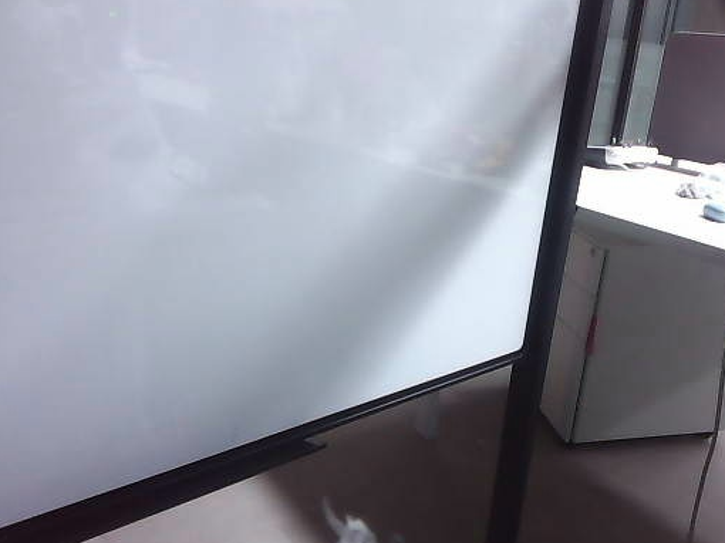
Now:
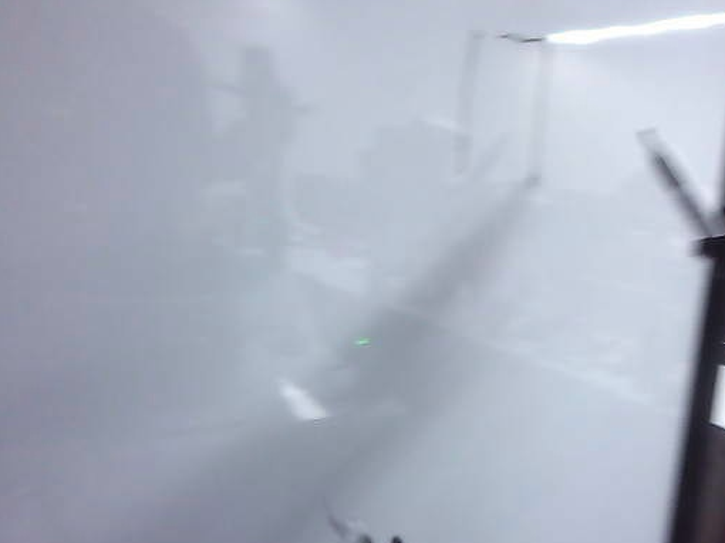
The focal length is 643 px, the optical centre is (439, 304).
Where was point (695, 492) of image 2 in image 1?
[562, 232]
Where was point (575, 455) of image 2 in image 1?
[440, 178]
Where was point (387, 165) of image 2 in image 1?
out of view
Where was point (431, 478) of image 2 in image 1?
[279, 180]
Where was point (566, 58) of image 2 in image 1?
out of view
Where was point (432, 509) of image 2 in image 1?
[284, 218]
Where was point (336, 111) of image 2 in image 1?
out of view
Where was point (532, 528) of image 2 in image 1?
[398, 254]
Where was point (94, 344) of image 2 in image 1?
out of view
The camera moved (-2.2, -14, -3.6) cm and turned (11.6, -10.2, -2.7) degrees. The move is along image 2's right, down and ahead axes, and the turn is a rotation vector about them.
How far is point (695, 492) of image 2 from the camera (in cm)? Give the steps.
Match in image 1: (562, 232)
Lens distortion: small
Without the rotation = (562, 232) rotated by (-11.6, 10.2, 2.7) degrees = (687, 372)
Shift in y = 372 - 492 = -120 px
Pixels from centre = 372 - 304 = 68 px
Depth = (focal length * move down - pixels from centre * move ahead) / shift = (643 * (-14) - 68 * (-3.6)) / (-120) = (-9002 - (-244.8)) / (-120) = -8757.2 / (-120) = 73.0 cm
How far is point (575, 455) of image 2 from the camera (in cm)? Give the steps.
Match in image 1: (440, 178)
Lens distortion: small
Without the rotation = (440, 178) rotated by (-11.6, 10.2, 2.7) degrees = (558, 312)
Shift in y = 312 - 455 = -143 px
Pixels from centre = 312 - 304 = 8 px
Depth = (focal length * move down - pixels from centre * move ahead) / shift = (643 * (-14) - 8 * (-3.6)) / (-143) = (-9002 - (-28.8)) / (-143) = -8973.2 / (-143) = 62.7 cm
